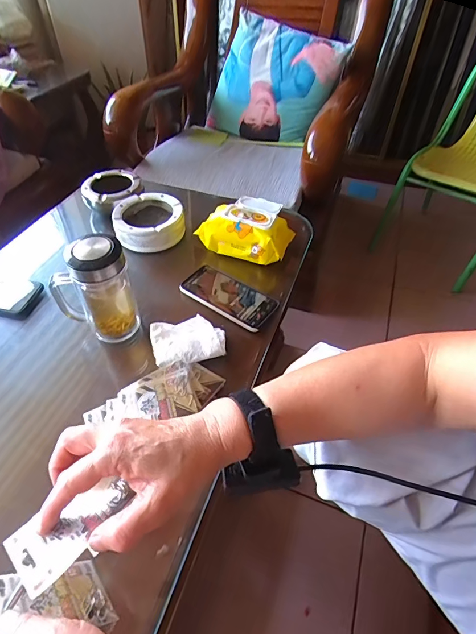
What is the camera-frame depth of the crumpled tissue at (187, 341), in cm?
56.0
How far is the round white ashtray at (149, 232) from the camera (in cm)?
76.1
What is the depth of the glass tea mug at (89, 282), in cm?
54.3
